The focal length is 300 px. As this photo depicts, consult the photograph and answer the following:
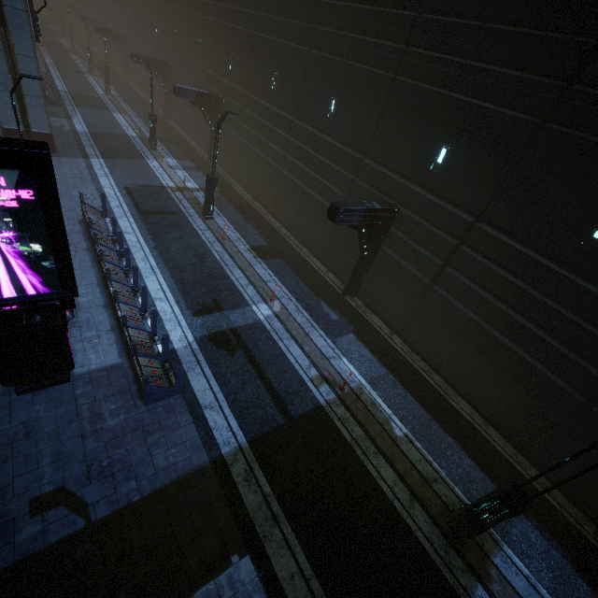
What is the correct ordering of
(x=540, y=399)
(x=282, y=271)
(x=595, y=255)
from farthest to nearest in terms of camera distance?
(x=282, y=271)
(x=540, y=399)
(x=595, y=255)

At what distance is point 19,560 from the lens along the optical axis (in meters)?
5.51

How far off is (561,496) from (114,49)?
69.6 metres

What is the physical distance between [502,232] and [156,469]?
12.7 metres

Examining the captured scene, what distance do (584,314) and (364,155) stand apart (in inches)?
412

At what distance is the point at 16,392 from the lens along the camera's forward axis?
24.6ft

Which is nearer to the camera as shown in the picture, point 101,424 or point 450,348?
point 101,424

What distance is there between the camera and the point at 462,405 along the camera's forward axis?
11.8 metres

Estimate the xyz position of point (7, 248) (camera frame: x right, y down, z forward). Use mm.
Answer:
(-5472, -957, 5621)

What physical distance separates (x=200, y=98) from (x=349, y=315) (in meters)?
19.5

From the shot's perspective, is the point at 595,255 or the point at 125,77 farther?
the point at 125,77

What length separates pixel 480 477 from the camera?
955 centimetres

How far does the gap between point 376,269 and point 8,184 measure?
506 inches

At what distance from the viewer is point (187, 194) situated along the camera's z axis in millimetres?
19188

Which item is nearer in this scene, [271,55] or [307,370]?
[307,370]

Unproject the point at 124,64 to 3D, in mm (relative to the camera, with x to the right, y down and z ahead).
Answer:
(-23586, -31806, 40469)

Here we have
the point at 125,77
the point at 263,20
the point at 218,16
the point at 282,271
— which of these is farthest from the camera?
the point at 125,77

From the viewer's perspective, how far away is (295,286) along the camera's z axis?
14.8 metres

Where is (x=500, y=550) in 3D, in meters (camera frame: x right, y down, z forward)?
(5.41, 6.76, 8.03)

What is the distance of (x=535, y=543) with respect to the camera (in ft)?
27.8

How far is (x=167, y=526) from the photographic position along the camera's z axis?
6.46 meters

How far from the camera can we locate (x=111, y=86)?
3612 cm

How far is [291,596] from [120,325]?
8550 mm
